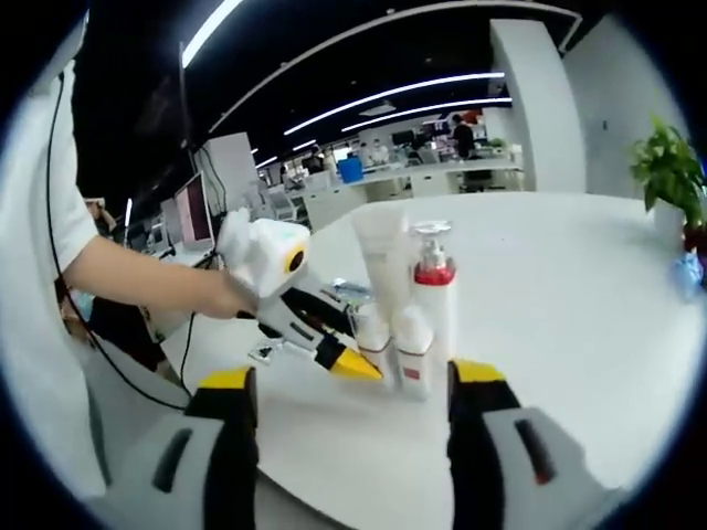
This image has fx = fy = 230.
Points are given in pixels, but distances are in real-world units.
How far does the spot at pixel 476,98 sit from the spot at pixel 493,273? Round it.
It's about 572 centimeters.
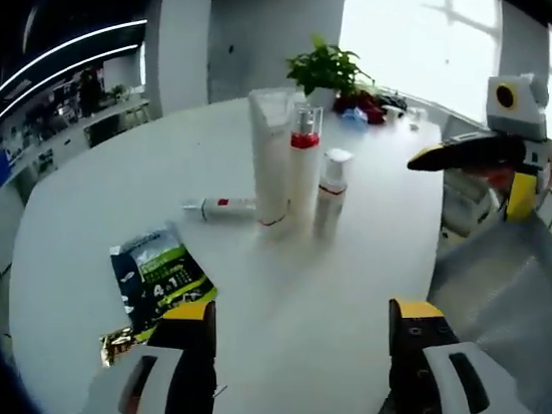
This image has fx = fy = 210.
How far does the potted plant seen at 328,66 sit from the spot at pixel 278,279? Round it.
It's about 93 centimeters.
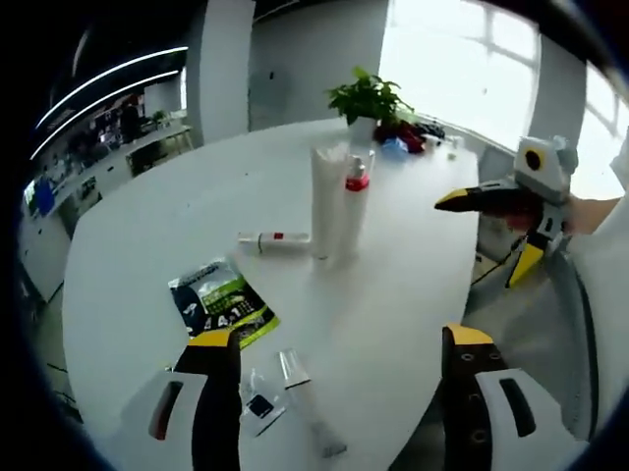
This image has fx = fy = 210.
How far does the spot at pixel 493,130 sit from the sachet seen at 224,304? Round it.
It's about 243 centimeters.
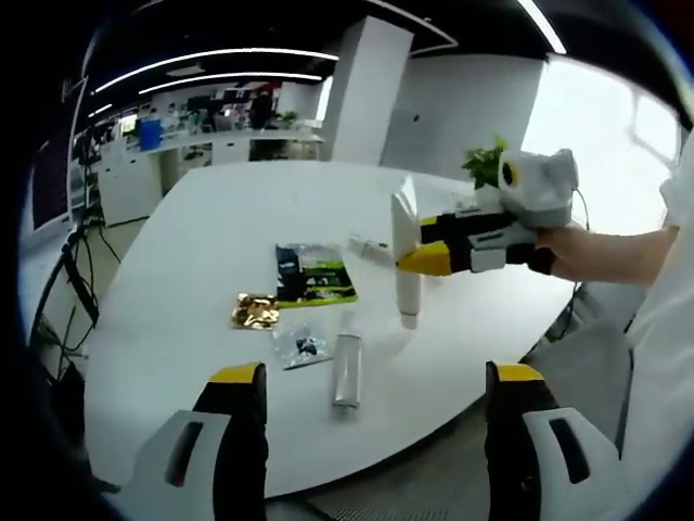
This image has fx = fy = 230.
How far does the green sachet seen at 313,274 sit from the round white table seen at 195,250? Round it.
It's about 24 centimeters.
